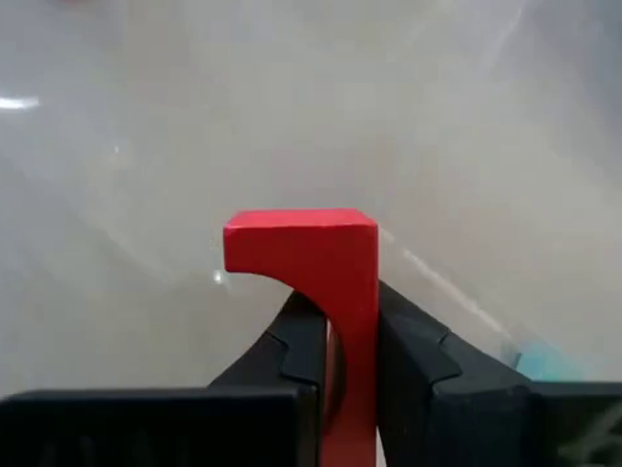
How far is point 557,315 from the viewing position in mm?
167

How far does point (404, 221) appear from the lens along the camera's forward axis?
16.7 centimetres

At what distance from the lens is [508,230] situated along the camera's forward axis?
0.168 meters

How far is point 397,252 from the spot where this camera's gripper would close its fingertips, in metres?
0.062

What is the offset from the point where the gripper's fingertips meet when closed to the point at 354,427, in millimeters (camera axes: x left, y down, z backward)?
(2, 22, 22)

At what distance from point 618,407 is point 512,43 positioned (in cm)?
17.6

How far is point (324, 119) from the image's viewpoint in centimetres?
16.8

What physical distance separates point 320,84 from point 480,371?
135 millimetres

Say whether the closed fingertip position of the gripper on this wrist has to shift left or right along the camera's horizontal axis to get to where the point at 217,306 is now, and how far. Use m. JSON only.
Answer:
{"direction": "left", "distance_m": 0.047}

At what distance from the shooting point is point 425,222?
0.167 metres

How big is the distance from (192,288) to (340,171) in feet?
0.240

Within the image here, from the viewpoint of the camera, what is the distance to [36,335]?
16.0 centimetres

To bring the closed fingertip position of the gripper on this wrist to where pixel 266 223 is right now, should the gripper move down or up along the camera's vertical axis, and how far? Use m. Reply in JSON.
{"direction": "up", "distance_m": 0.020}

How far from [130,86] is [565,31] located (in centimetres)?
18.0

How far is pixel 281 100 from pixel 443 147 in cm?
6.8

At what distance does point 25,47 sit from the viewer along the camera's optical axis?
0.543ft

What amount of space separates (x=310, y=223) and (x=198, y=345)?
0.101 meters

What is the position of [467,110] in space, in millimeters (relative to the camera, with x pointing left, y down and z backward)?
(-63, -50, -170)

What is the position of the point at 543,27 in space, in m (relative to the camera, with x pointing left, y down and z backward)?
(-0.097, -0.086, -0.173)

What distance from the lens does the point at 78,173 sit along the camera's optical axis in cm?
16.3

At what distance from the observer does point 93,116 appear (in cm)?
16.5

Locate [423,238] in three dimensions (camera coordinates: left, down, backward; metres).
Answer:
(-0.044, 0.002, -0.167)
